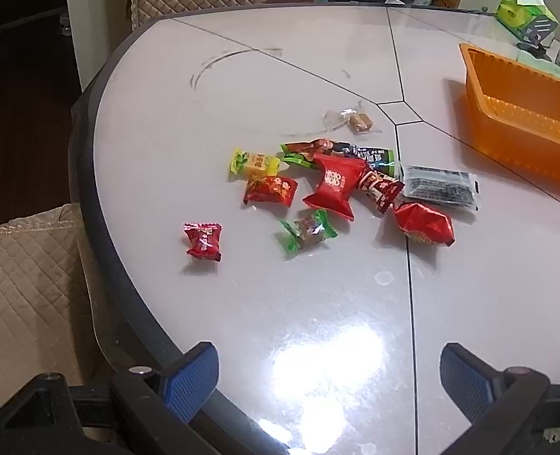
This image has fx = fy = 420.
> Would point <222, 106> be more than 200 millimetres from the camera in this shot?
yes
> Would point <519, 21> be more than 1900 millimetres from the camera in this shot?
no
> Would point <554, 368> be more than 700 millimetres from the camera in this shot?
no
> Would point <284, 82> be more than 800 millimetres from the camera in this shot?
no
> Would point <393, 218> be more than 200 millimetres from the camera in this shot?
yes
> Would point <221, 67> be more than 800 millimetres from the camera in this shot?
no
